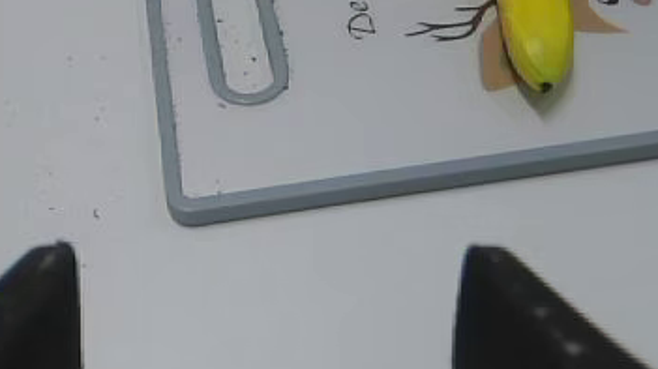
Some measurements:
Measured left/right from the fingertips, the board located at (300, 135) sits 0.8 in right.
